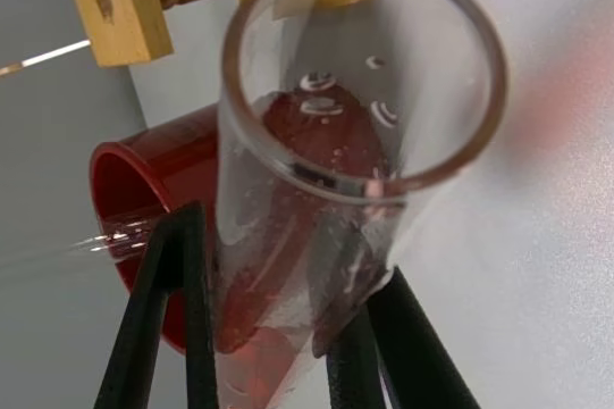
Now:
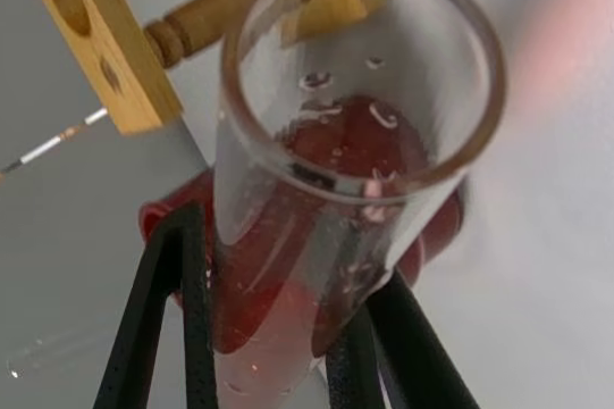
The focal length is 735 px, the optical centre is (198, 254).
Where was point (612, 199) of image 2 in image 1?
[544, 215]
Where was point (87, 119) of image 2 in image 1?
[37, 57]
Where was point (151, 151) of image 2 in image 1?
[95, 103]
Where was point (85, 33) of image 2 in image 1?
out of view
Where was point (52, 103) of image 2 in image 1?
[4, 33]
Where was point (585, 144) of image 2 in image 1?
[531, 160]
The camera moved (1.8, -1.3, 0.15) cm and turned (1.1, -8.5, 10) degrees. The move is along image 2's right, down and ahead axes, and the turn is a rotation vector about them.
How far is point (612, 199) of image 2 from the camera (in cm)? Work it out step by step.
Match in image 1: (544, 215)
Lens distortion: small
With the camera's turn undone = (544, 215) rotated by (-1.1, 8.5, -10) degrees = (675, 152)
Parallax in x = 675 - 612 = 63 px
Pixels from centre = 675 - 198 = 477 px
Depth = (focal length * move right - pixels from centre * move ahead) / parallax = (735 * 1.8 - 477 * 0.15) / 63 = (1323 - 71.55) / 63 = 1251.45 / 63 = 19.9 cm
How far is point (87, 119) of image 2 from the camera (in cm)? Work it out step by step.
Match in image 1: (37, 57)
Lens distortion: small
With the camera's turn undone = (37, 57) rotated by (-1.1, 8.5, -10) degrees = (119, 97)
Parallax in x = 119 - 87 = 32 px
Pixels from centre = 119 - 198 = -79 px
Depth = (focal length * move right - pixels from centre * move ahead) / parallax = (735 * 1.8 - (-79) * 0.15) / 32 = (1323 - (-11.85)) / 32 = 1334.85 / 32 = 41.7 cm
